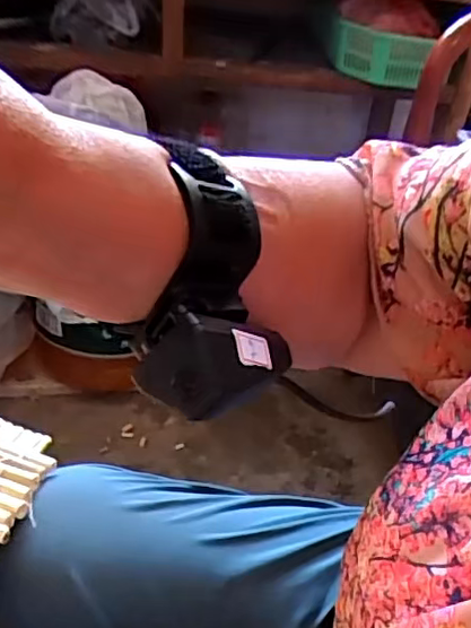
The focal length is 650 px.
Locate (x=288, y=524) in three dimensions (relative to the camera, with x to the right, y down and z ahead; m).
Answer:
(0.035, 0.142, 0.413)

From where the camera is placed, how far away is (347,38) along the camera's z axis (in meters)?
1.20

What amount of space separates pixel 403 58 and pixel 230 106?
46.5cm

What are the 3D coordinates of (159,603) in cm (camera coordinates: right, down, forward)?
(-4.6, 17.5, 36.8)

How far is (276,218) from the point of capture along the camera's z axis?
0.28m

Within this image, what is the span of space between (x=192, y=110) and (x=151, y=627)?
1.27m

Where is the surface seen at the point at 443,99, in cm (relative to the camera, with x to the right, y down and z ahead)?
(36.1, -34.1, 120.0)

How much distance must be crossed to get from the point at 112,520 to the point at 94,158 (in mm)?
253

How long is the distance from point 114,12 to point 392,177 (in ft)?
3.19

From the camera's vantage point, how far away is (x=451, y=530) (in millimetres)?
213

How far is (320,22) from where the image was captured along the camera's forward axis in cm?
118.8

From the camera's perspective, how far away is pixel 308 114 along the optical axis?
68.72 inches

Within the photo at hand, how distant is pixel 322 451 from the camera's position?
1127 mm

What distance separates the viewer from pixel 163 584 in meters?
0.37

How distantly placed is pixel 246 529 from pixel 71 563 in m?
0.11

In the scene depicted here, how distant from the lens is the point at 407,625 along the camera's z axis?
20.5 centimetres

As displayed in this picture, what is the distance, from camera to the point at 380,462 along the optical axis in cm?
112.2

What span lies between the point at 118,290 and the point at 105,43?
1094 millimetres
